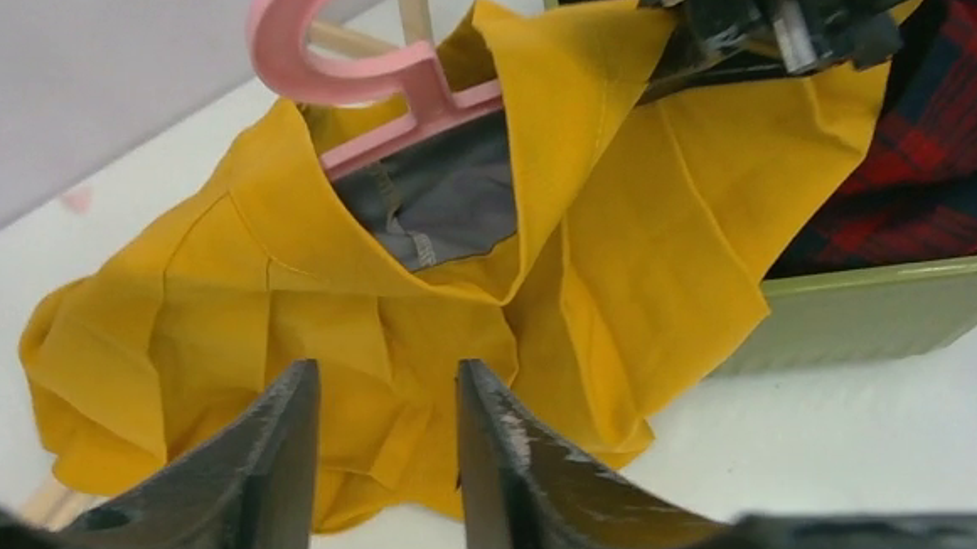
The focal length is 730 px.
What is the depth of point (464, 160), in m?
0.28
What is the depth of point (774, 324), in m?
0.40
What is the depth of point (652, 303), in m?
0.36
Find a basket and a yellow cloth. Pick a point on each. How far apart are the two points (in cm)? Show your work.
Basket: pixel (883, 312), depth ~ 39.8 cm
Yellow cloth: pixel (671, 189), depth ~ 32.7 cm
Difference in the image plane ~ 15.6 cm
Depth difference = 39.8 - 32.7 = 7.1 cm
Total distance = sqrt(difference in the image plane**2 + depth difference**2) = sqrt(15.6**2 + 7.1**2) = 17.1 cm
